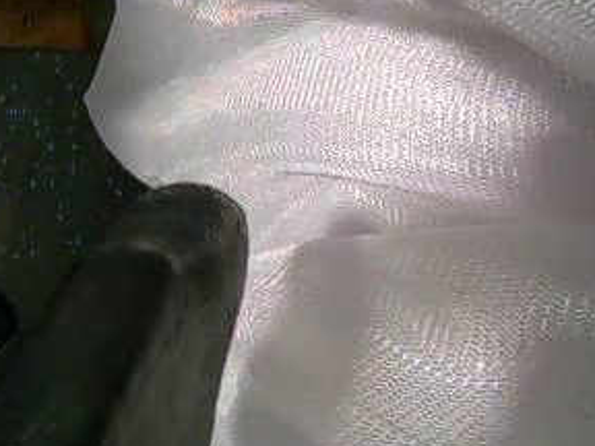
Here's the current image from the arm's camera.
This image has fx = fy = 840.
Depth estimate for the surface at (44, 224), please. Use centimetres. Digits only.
63
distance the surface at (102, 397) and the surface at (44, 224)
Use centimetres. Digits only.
59
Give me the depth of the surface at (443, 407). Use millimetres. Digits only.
111
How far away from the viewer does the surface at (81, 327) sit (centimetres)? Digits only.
7
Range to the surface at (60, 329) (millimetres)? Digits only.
71
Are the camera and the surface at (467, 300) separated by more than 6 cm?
Yes
